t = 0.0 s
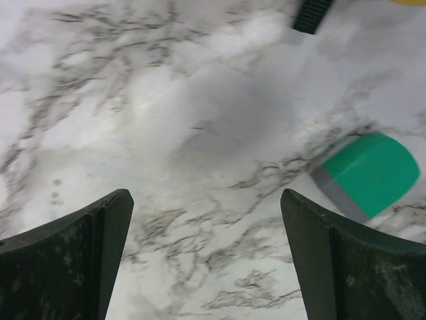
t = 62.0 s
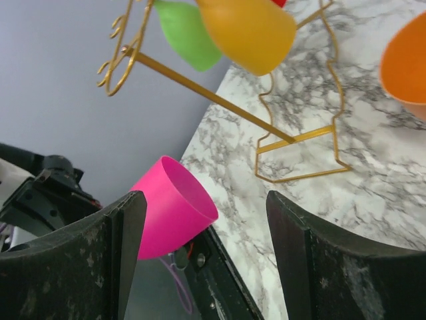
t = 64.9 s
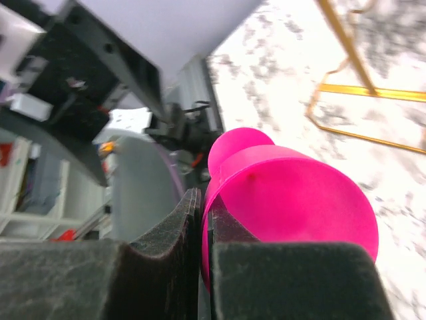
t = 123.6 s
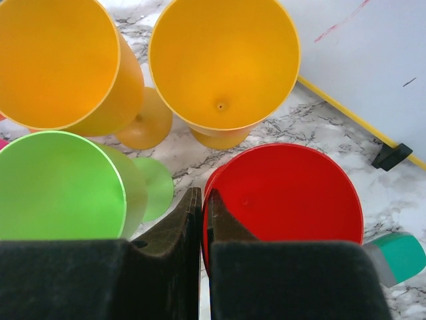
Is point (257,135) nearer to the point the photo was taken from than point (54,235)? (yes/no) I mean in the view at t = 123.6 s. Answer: No
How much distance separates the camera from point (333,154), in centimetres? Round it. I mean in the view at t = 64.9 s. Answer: Somewhere near 40 cm.
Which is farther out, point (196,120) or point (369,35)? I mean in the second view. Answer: Point (196,120) is the farther one.
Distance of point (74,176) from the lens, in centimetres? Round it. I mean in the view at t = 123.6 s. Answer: About 20 cm.
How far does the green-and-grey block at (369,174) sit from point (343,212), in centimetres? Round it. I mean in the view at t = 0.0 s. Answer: Just about 3 cm.
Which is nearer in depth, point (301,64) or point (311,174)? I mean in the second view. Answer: Looks like point (311,174).
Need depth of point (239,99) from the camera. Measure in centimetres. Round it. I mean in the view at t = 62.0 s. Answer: Depth: 67 cm.
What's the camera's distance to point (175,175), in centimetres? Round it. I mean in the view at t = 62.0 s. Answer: Looks like 28 cm.
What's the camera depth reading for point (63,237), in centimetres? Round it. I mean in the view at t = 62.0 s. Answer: That's 8 cm.
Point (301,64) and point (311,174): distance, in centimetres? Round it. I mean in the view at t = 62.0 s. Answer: Estimated: 24 cm.
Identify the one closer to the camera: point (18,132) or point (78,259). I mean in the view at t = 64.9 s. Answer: Point (78,259).
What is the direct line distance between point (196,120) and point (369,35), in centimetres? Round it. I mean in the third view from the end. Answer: approx 53 cm
